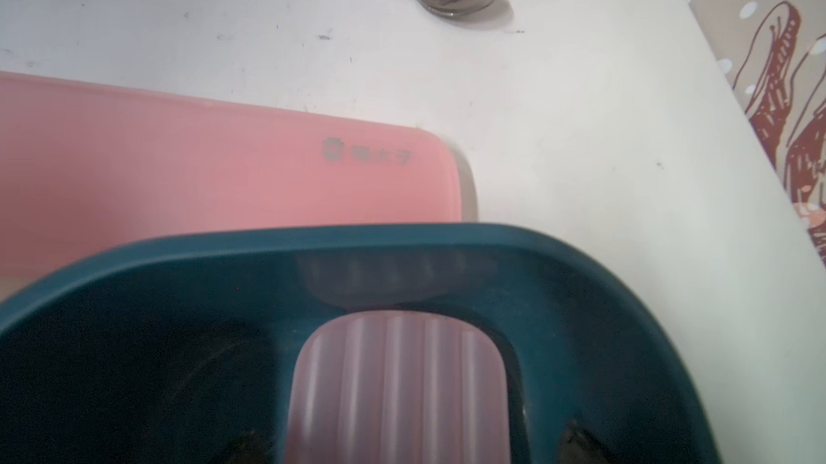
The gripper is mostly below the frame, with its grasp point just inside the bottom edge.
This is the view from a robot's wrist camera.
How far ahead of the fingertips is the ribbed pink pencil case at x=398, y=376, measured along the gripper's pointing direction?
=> The ribbed pink pencil case at x=398, y=376 is 1.6 cm ahead.
